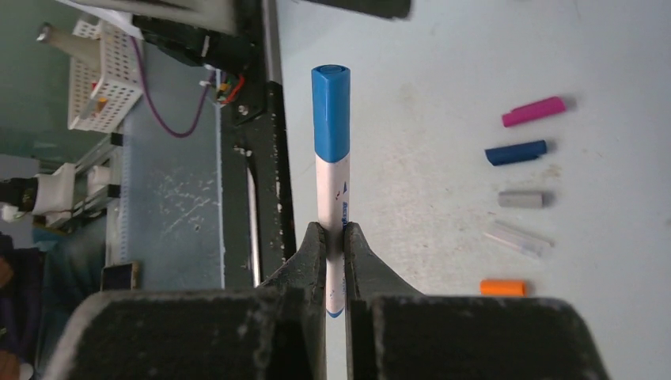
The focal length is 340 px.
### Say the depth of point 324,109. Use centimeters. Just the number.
10.7

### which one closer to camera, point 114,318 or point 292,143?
point 114,318

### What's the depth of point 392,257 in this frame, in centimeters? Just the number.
32.0

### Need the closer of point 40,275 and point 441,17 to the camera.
point 441,17

